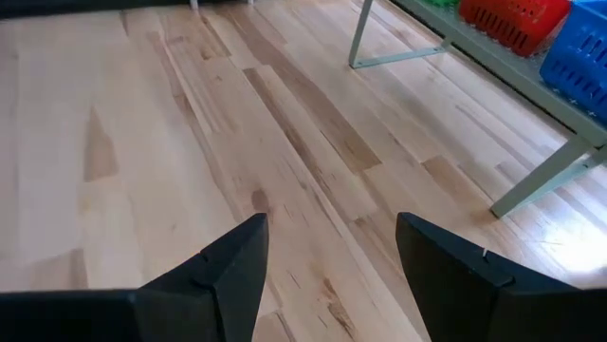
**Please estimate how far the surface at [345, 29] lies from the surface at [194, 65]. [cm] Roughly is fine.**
29 cm.

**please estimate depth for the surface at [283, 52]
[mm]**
492 mm.

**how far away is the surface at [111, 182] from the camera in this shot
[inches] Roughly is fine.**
12 in.

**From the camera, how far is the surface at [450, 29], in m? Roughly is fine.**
0.32 m.

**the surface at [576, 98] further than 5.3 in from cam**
Yes.

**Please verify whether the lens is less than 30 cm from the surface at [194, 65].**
No.

